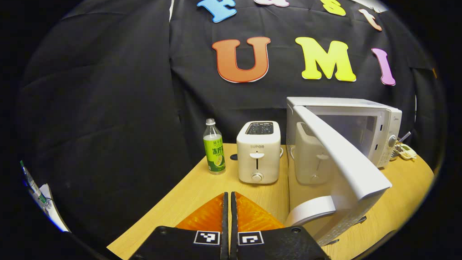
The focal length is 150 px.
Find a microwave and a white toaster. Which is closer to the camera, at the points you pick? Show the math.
Microwave: at (360, 114), depth ≈ 29.3 cm
White toaster: at (259, 136), depth ≈ 36.9 cm
Comparison: 29.3 < 36.9
Closer: microwave
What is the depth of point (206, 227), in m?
0.074
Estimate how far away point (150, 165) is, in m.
0.619
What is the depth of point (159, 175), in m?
0.659
